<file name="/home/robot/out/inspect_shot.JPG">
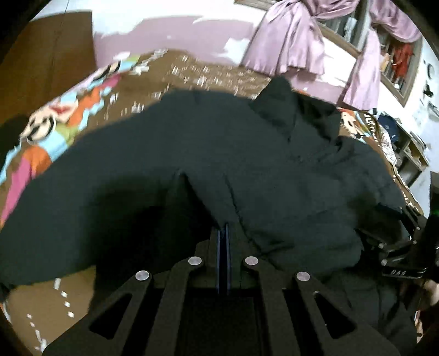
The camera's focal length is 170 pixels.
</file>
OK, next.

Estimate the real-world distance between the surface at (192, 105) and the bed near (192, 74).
16.0 inches.
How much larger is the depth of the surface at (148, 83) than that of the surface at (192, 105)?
6.5 inches.
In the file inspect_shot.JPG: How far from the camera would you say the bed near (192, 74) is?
20.0 inches.
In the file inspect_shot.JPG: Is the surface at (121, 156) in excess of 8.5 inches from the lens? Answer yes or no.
No.
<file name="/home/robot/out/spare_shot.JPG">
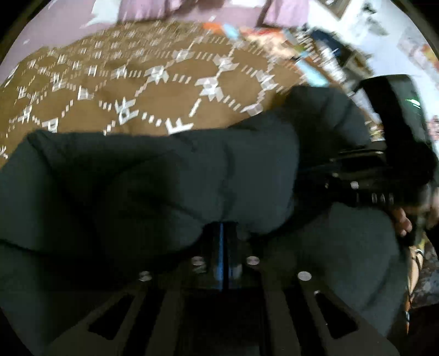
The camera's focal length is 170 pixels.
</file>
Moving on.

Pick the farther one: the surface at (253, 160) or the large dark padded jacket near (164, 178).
The surface at (253, 160).
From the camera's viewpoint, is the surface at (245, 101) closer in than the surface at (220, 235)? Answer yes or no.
No.
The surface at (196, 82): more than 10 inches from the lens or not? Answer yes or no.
No.
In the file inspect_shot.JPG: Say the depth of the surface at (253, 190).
6.6 inches.
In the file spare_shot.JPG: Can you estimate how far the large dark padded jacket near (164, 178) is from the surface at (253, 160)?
2.5 inches.
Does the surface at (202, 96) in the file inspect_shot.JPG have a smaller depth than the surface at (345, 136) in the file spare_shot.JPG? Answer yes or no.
No.
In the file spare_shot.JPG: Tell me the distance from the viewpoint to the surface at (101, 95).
6.1 inches.
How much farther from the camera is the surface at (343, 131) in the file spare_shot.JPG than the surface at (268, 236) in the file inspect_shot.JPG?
1.8 inches.
